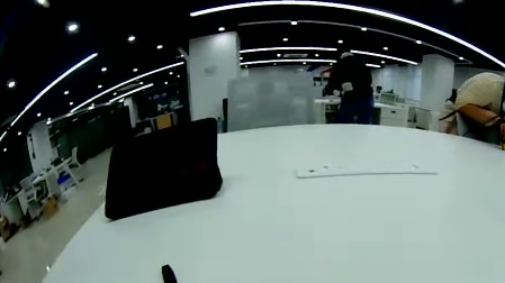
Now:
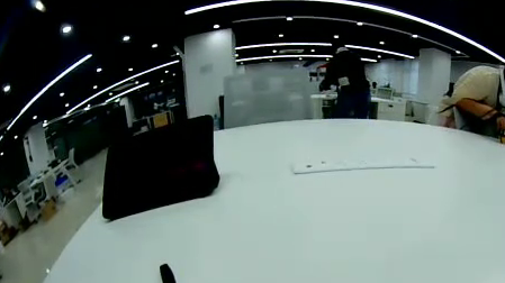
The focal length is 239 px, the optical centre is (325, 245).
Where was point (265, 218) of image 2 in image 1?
[268, 221]
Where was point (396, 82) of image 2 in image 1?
[399, 88]
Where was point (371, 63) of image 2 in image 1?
[375, 68]
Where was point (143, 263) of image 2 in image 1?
[144, 263]
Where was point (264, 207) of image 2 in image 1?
[267, 210]
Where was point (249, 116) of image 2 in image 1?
[252, 119]
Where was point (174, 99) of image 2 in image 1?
[178, 101]
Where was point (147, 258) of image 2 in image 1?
[149, 258]
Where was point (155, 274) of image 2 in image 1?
[157, 274]
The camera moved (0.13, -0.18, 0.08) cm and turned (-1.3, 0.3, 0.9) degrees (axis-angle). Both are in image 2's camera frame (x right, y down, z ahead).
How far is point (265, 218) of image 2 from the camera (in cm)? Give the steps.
Match in image 1: (268, 221)
Lens distortion: small
Without the rotation = (268, 221) rotated by (1.3, -0.3, -0.9) degrees = (266, 216)
Parallax in y = 216 - 218 = -2 px, too small to triangulate
Depth: about 29.5 cm
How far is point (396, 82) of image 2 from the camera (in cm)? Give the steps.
Match in image 1: (399, 88)
Lens distortion: too large to triangulate
Depth: about 512.1 cm
